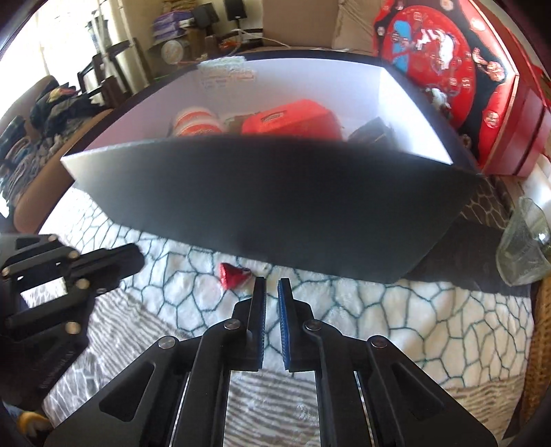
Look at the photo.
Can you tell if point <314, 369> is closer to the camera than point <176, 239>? yes
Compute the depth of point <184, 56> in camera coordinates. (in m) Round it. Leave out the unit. 1.17
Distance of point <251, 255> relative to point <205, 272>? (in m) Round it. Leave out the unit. 0.04
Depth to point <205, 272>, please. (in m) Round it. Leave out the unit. 0.18
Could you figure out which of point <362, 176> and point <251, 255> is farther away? point <251, 255>
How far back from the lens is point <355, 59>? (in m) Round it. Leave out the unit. 0.22
